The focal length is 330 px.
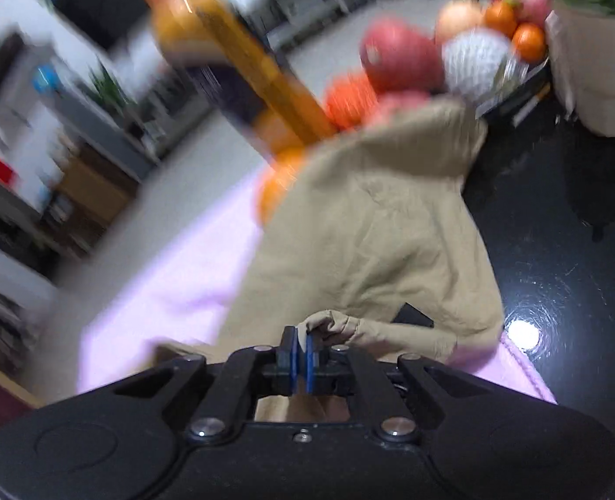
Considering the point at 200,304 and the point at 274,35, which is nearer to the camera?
the point at 200,304

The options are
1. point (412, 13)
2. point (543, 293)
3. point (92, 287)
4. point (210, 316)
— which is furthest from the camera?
point (92, 287)

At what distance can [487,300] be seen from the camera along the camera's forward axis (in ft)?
0.55

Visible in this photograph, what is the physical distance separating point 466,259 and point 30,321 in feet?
13.49

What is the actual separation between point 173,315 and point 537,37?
0.49m

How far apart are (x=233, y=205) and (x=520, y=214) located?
318mm

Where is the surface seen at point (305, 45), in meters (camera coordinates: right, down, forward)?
(-0.011, -1.297, 1.760)

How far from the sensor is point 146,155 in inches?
79.68

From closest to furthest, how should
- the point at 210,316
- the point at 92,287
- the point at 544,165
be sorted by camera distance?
the point at 544,165 → the point at 210,316 → the point at 92,287

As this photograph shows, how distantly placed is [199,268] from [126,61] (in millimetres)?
2159

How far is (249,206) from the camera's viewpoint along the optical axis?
37.0cm

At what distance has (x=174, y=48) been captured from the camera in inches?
8.72

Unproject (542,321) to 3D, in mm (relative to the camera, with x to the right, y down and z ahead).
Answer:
(132, 40, 142)

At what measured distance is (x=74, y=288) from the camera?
2.27 m

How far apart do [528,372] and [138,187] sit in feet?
8.10

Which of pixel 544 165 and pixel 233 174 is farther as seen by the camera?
pixel 233 174

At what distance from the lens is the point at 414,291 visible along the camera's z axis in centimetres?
19.9

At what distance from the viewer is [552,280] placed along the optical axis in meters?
0.15

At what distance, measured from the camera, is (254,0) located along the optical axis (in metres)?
1.62

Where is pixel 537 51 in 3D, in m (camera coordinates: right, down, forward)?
(0.212, -0.183, 0.197)

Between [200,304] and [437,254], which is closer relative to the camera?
[437,254]

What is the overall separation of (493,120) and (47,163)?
9.246 feet

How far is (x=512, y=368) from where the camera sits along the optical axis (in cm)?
14.1
